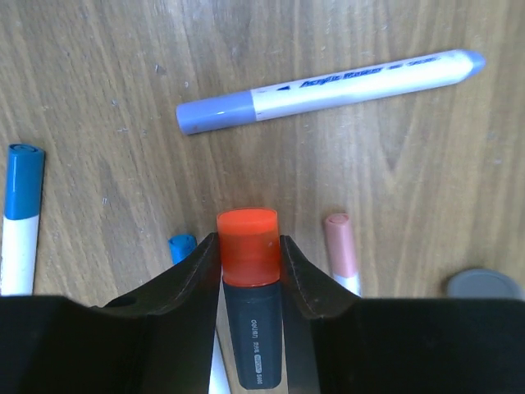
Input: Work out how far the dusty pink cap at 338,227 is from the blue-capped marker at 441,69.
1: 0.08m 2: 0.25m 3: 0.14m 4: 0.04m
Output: 1
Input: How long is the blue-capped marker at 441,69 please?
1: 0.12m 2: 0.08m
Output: 1
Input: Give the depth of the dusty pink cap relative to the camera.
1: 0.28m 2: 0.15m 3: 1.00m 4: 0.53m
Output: 2
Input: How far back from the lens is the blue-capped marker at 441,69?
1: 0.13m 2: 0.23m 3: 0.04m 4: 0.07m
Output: 1
